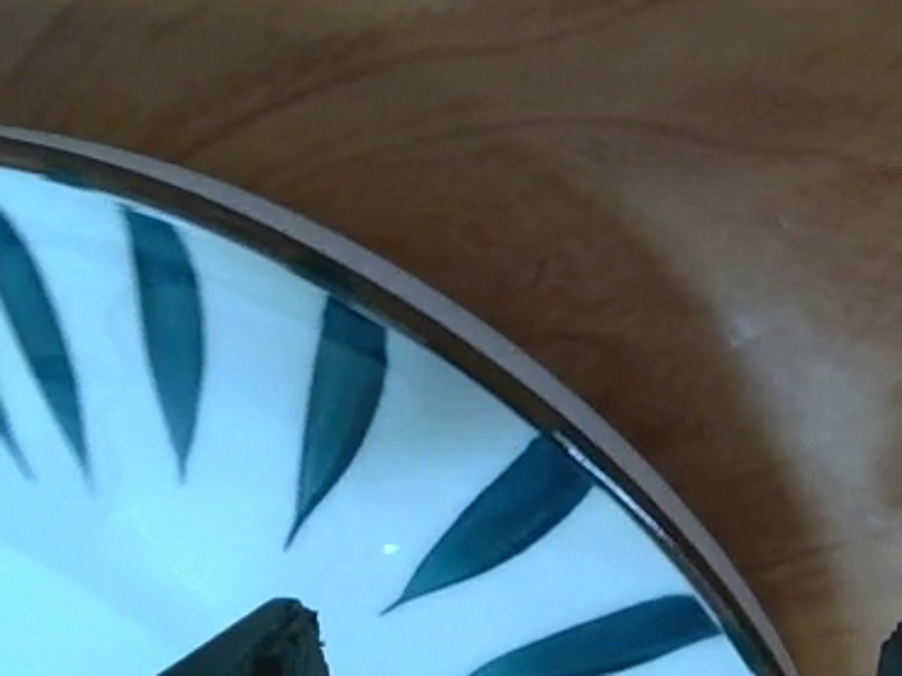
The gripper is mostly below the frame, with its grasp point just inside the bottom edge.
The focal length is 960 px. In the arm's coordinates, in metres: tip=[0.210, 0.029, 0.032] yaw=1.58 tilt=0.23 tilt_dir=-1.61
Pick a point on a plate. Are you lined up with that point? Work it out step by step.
Plate: pixel (125, 403)
Going straight down, the gripper lands at: (639, 554)
Offset right in the picture: about -0.064 m
Offset up in the picture: about 0.012 m
Picture right, in the arm's axes = (cos(yaw), sin(yaw)) = (cos(1.58), sin(1.58)) = (-0.009, 1.000)
Picture up, in the arm's axes = (-sin(yaw), cos(yaw)) = (-1.000, -0.009)
Move = offset right * picture right + offset up * picture up = -0.064 * (-0.009, 1.000) + 0.012 * (-1.000, -0.009) = (-0.011, -0.064) m
Goal = tip + move = (0.210, 0.029) + (-0.011, -0.064) = (0.199, -0.035) m
Length of the move = sqrt((-0.011)^2 + (-0.064)^2) = 0.065 m
Lined up (within 0.02 m)? 0.065 >= 0.02, so no
